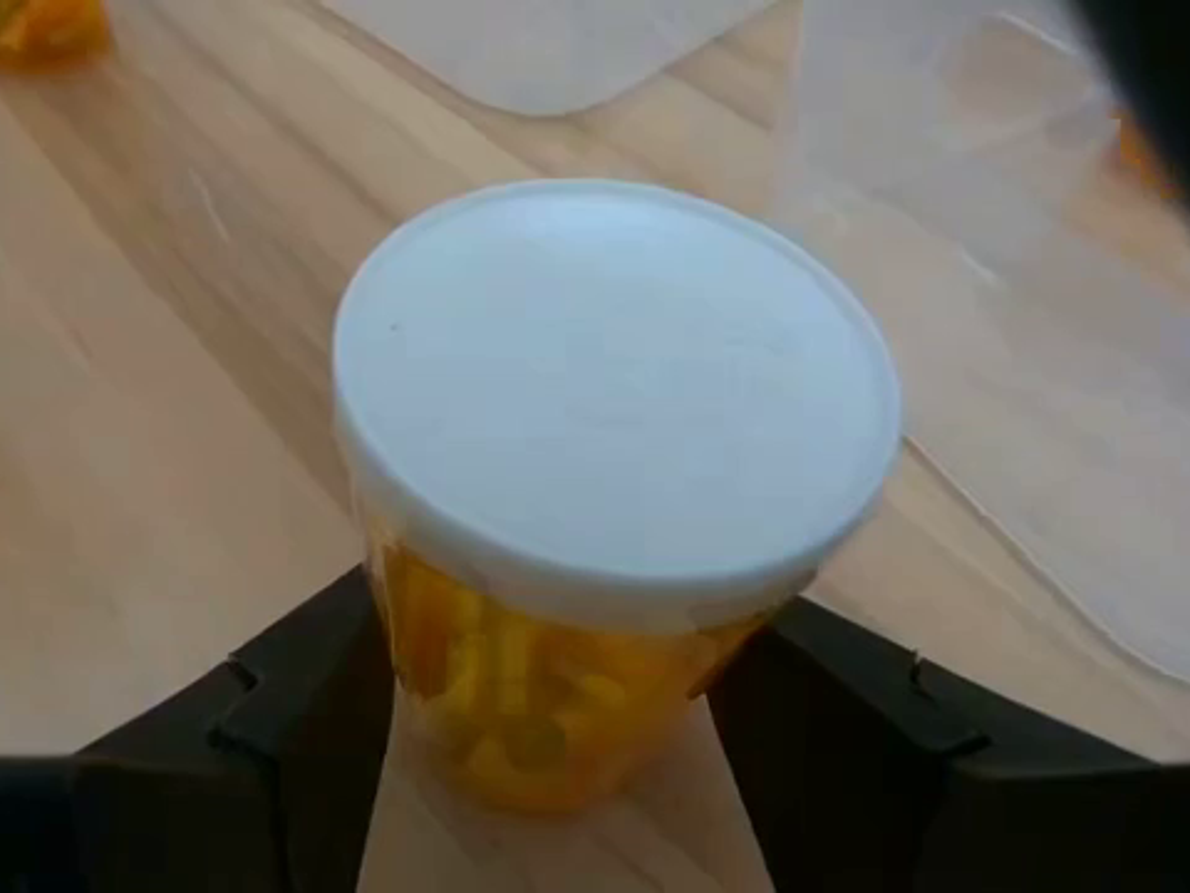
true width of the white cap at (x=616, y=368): 4.4 centimetres
